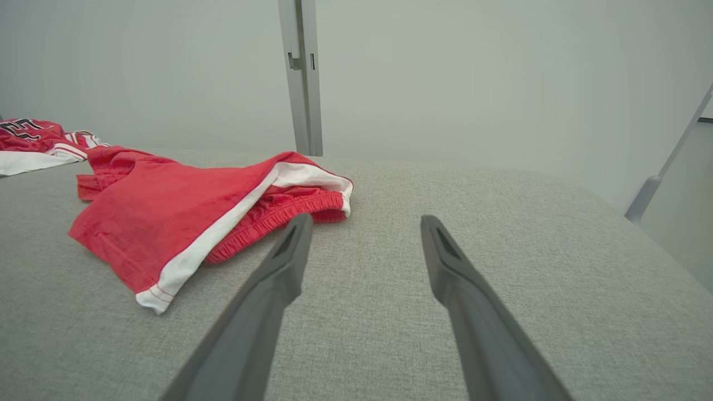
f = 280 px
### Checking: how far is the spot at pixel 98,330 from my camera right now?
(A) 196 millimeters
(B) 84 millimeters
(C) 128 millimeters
A

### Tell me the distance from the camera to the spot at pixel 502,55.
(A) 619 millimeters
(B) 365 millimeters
A

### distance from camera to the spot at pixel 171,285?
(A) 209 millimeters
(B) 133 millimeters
A

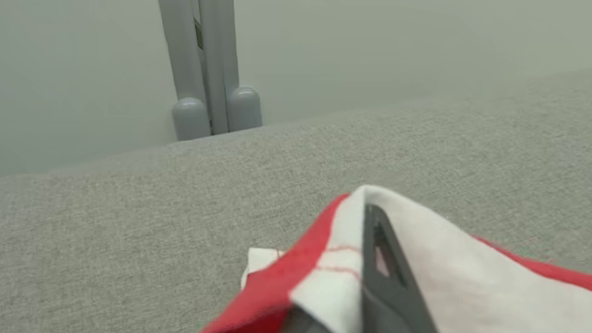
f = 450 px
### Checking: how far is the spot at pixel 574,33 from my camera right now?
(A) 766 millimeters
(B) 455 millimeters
A

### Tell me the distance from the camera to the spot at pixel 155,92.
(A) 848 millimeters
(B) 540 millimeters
B

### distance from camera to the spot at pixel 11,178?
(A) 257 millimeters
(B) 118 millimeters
A

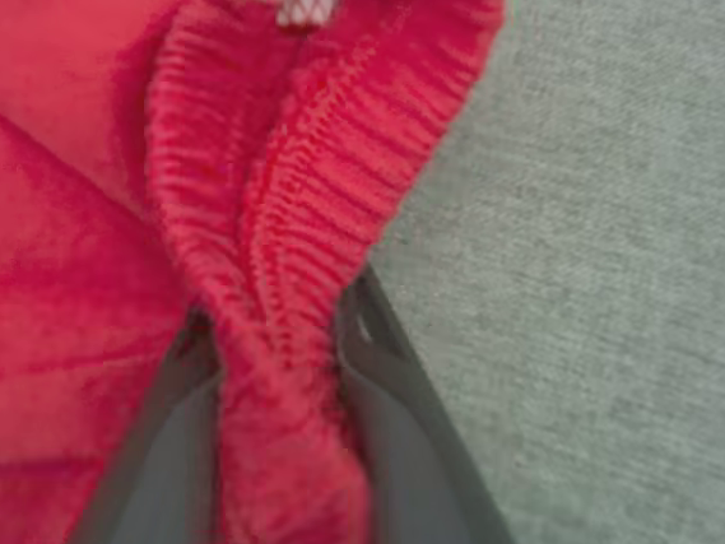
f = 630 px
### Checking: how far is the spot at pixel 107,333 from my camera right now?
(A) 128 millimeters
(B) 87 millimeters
B

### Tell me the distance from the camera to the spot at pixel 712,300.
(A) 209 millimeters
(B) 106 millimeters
B

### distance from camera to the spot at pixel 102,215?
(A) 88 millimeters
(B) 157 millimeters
A

